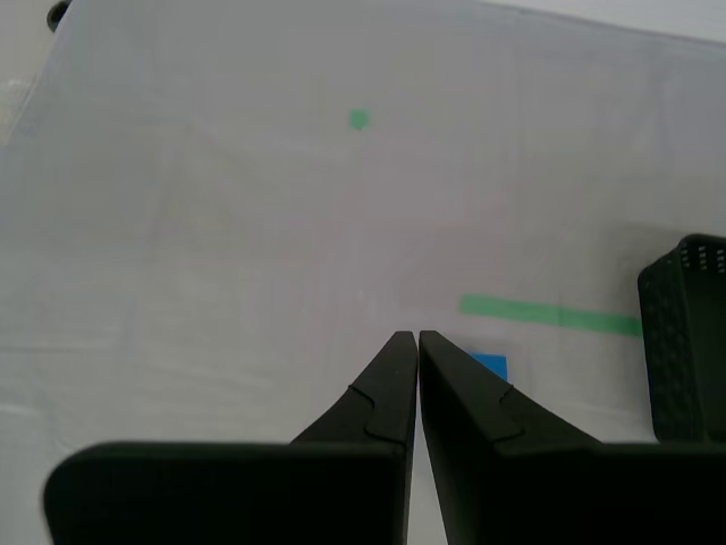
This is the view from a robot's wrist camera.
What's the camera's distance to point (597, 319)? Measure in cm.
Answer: 40.3 centimeters
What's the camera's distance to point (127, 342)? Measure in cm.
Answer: 34.8 centimeters
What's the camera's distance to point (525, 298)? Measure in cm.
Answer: 40.0 centimeters
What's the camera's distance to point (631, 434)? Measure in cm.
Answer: 37.1 centimeters
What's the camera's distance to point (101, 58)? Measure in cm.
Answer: 44.8 centimeters
